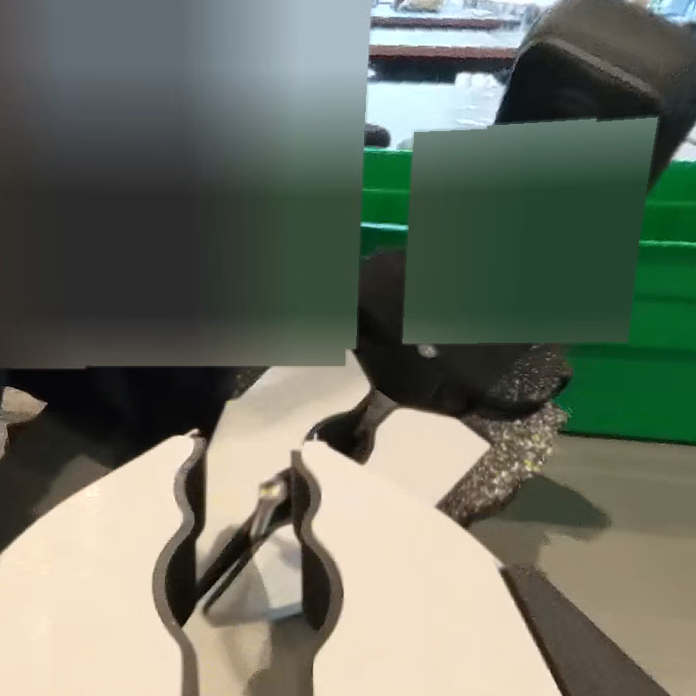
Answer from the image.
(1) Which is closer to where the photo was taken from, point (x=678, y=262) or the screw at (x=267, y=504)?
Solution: The screw at (x=267, y=504)
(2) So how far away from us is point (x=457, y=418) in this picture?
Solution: Approx. 0.220 m
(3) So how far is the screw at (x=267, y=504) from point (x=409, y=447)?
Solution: Approx. 0.050 m
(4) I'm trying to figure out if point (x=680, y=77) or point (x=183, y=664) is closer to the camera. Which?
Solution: Point (x=183, y=664)
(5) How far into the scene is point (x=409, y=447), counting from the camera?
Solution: Approx. 0.197 m
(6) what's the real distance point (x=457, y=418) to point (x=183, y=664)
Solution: Approx. 0.157 m
